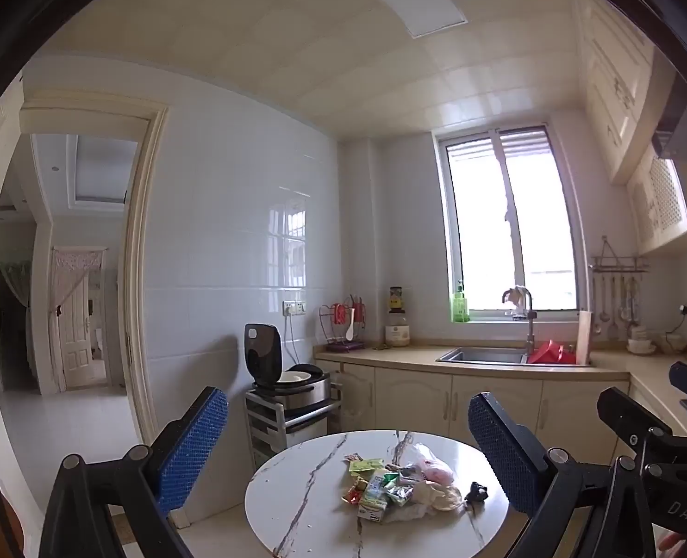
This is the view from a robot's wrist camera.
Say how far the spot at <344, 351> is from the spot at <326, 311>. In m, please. 0.268 meters
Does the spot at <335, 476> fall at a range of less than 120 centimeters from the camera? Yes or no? yes
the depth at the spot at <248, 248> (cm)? 137.8 centimeters
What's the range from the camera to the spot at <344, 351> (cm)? 165.2 centimeters
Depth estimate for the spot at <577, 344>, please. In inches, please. 41.5 inches
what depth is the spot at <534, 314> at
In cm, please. 128.0 centimeters
